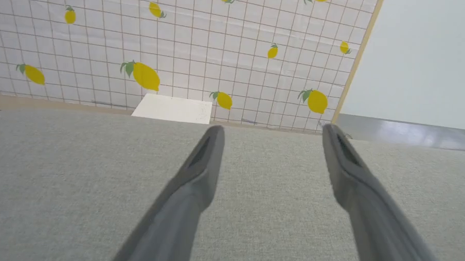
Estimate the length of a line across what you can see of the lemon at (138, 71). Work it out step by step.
Actual size ≈ 12.4 cm
Edge pixels: (125, 62), (158, 85)
Size in the image = √((158 - 125)² + (85 - 62)²) = 40 px
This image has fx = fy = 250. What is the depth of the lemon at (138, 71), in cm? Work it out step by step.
Distance = focal length · actual size / size in the image = 250 · 12.4 / 40 = 77.5 cm
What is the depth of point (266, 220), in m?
0.245
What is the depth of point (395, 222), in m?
0.074
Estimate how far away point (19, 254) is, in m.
0.176
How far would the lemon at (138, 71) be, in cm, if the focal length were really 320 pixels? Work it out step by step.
Distance = focal length · actual size / size in the image = 320 · 12.4 / 40 = 99.2 cm
